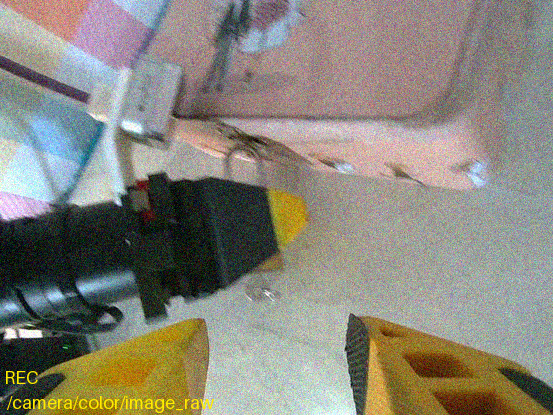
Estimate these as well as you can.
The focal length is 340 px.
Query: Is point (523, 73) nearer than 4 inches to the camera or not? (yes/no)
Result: No
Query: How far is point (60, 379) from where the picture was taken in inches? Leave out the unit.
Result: 2.4
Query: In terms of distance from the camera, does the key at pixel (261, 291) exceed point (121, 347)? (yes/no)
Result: Yes
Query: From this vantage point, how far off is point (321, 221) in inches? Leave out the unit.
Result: 9.2
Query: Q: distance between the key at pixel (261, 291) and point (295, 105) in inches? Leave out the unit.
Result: 5.6
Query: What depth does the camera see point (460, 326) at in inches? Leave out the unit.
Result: 6.5
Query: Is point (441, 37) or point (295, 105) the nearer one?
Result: point (441, 37)
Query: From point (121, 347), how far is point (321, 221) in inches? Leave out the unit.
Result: 6.9
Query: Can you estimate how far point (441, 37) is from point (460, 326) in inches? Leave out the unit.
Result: 5.2
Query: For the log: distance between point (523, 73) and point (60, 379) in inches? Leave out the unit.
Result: 9.1
